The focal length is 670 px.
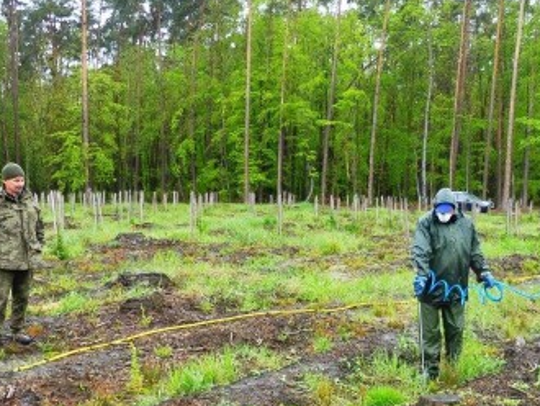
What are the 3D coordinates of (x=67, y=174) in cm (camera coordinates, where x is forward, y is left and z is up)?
(3534, 1037, 141)

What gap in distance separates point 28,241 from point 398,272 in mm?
7431

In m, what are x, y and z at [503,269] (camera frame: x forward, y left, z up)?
(13.59, -4.89, -1.39)

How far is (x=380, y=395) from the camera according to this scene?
5799 mm

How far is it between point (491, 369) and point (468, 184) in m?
30.9

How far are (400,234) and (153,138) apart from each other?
25850mm

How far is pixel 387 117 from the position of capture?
134 feet

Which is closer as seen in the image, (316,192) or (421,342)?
(421,342)

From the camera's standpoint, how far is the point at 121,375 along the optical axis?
674cm

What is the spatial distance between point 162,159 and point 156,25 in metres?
7.21

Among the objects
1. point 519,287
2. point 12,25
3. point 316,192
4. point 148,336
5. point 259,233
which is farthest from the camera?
point 316,192

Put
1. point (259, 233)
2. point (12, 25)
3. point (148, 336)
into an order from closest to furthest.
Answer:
point (148, 336) < point (259, 233) < point (12, 25)

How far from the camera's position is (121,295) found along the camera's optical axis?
10.7m

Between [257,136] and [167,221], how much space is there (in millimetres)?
14851

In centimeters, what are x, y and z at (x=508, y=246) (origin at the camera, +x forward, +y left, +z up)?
(1683, -617, -112)

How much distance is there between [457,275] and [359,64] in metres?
31.3

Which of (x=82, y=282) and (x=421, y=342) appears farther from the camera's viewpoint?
(x=82, y=282)

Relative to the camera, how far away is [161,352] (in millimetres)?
7507

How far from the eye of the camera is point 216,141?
1535 inches

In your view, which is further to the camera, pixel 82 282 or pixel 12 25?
pixel 12 25

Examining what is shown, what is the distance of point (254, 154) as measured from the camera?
38776 mm

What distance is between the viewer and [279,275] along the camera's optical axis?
12.7 metres

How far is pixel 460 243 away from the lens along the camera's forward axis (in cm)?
640
